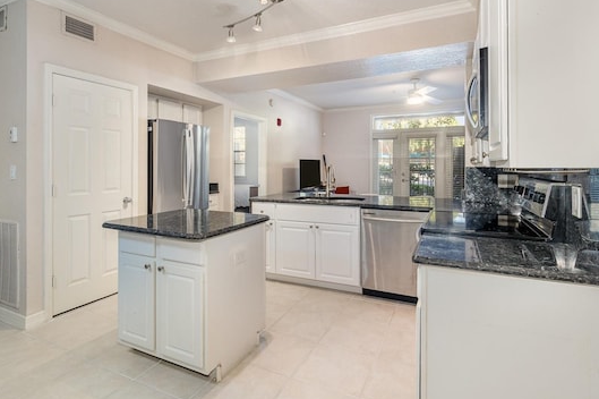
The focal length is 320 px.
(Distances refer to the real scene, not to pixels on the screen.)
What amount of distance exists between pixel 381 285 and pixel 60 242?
2.83m

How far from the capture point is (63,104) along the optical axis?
2.66 meters

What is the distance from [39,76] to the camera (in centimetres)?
249

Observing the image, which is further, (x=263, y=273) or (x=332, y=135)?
(x=332, y=135)

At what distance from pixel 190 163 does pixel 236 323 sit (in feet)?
7.05

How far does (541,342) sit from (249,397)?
4.53 ft

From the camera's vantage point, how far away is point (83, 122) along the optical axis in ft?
9.20

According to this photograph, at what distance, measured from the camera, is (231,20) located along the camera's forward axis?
2.92m

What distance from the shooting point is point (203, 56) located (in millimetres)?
3753

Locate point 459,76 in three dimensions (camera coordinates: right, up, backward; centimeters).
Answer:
(233, 180, -463)

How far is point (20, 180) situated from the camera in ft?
8.26

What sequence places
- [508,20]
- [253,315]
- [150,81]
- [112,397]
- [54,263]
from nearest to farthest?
[508,20] < [112,397] < [253,315] < [54,263] < [150,81]

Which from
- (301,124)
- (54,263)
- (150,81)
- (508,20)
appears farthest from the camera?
(301,124)

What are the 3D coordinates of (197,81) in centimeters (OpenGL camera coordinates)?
(-123, 143, -385)

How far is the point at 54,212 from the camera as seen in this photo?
2661 millimetres

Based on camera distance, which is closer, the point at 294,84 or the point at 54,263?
the point at 54,263

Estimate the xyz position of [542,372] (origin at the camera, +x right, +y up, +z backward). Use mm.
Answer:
(841, -594, -1145)

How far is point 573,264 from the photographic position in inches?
46.0

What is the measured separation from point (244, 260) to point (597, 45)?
189cm

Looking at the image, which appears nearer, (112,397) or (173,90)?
(112,397)

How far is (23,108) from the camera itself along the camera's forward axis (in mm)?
2461

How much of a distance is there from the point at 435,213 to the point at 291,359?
4.74 feet

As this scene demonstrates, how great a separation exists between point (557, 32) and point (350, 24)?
219 centimetres
